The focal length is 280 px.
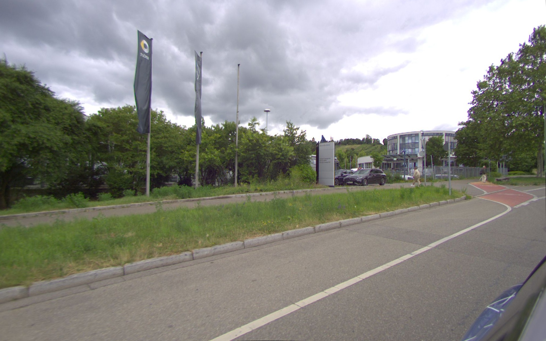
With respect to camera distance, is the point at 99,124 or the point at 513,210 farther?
the point at 99,124

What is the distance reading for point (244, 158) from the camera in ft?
55.4

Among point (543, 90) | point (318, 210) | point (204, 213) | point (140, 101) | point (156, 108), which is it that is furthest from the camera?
point (543, 90)

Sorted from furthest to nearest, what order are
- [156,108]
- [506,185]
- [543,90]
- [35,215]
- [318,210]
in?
1. [543,90]
2. [506,185]
3. [156,108]
4. [35,215]
5. [318,210]

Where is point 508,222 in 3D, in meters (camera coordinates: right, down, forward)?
(6.90, 1.52, 8.13)

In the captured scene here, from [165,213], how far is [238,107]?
413 inches

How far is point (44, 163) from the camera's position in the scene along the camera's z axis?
37.6 ft

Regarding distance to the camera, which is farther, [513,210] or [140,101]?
[140,101]

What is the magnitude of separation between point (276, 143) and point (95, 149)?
35.7 feet

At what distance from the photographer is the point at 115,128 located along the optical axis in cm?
1634

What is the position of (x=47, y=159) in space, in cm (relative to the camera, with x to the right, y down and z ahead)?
(-912, -29, 1158)

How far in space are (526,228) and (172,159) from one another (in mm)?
16367

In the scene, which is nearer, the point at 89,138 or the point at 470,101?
the point at 89,138

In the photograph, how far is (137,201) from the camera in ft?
36.3

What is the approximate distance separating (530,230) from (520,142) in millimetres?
33100

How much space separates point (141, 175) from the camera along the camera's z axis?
16.5m

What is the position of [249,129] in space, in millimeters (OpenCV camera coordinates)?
(-1374, -2517, 19637)

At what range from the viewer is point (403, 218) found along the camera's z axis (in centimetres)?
853

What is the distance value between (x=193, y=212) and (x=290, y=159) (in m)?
13.4

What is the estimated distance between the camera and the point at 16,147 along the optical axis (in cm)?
1058

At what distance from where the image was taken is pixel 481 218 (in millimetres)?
8629

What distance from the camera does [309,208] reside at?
8.32m

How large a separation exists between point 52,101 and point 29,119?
5.87 ft
